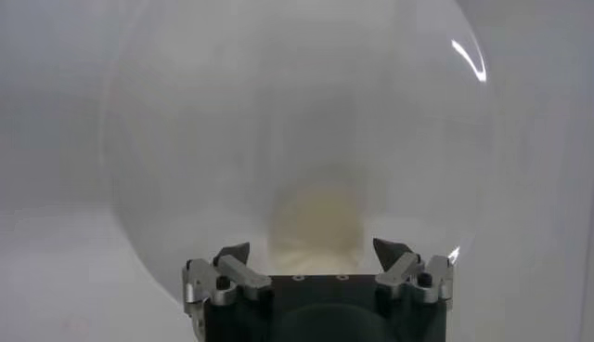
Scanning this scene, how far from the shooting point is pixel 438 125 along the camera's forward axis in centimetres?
27.1

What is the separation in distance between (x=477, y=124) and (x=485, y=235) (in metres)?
0.113

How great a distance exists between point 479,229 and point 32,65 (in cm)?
39.3

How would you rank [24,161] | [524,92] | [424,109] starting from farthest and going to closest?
[524,92] > [424,109] > [24,161]

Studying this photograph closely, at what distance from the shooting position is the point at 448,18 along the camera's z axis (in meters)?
0.247

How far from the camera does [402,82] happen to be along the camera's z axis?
262mm

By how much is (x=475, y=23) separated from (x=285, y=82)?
0.190 metres

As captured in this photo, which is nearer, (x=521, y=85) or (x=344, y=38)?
(x=344, y=38)

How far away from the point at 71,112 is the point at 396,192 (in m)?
0.261

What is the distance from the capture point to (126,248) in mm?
229

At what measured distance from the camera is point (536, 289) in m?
0.324

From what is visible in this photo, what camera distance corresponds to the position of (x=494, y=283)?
0.310 m

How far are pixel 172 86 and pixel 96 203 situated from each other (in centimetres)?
10.2

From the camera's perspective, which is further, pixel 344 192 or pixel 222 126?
pixel 344 192

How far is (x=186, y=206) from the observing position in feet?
0.766

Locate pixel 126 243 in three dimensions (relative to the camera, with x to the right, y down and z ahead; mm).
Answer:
(-130, 50, 228)

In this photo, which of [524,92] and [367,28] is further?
[524,92]

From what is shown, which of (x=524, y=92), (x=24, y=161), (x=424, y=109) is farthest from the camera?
(x=524, y=92)

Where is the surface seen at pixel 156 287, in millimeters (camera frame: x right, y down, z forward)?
(-111, 86, 236)

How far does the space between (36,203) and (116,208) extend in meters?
0.054

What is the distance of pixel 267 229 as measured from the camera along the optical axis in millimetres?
249

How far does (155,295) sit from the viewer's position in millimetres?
236

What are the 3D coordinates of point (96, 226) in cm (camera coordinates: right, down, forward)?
(-14.9, 3.7, 22.4)
